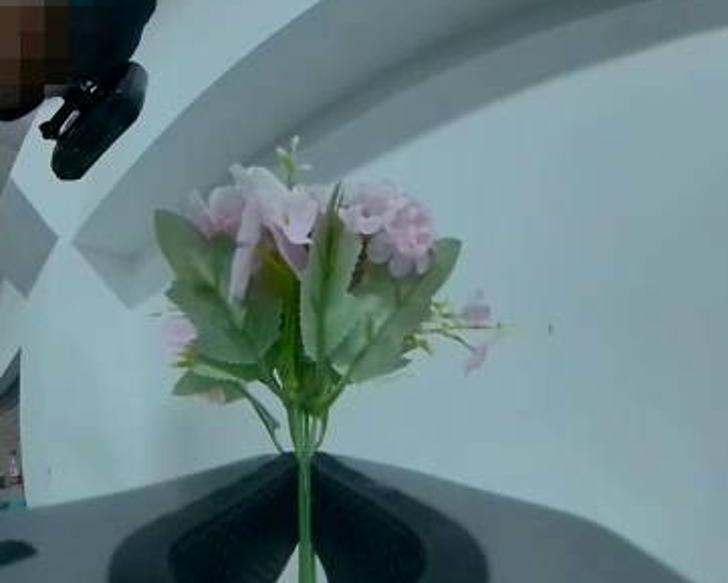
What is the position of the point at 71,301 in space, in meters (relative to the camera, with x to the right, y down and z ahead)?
(-0.574, 0.012, 0.438)

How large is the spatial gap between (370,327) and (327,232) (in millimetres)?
39

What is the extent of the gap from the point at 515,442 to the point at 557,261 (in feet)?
0.610

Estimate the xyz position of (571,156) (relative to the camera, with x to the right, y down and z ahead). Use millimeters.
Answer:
(239, -153, 311)

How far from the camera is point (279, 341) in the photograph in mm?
108

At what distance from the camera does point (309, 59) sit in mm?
365

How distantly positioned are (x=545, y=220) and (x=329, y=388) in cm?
31.0

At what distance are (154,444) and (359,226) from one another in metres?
0.613

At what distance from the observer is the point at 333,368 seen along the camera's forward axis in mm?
112

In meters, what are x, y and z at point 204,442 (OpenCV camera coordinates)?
(-0.253, 0.247, 0.415)

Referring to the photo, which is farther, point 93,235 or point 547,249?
point 93,235

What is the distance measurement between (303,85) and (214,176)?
225mm

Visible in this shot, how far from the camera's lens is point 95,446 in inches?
15.33

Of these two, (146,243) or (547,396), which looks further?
(146,243)

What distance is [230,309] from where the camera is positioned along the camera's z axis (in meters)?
0.104

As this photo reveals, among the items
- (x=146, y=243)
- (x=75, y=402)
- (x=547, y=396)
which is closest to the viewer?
(x=547, y=396)

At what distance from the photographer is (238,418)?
39.9 cm

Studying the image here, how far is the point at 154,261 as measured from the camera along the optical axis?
0.552 m

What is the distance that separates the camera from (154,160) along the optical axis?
40.9cm

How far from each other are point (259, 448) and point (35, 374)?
0.457 m

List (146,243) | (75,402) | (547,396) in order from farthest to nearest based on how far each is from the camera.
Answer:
1. (146,243)
2. (75,402)
3. (547,396)

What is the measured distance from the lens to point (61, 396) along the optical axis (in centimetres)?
36.7

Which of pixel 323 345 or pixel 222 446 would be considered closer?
pixel 323 345
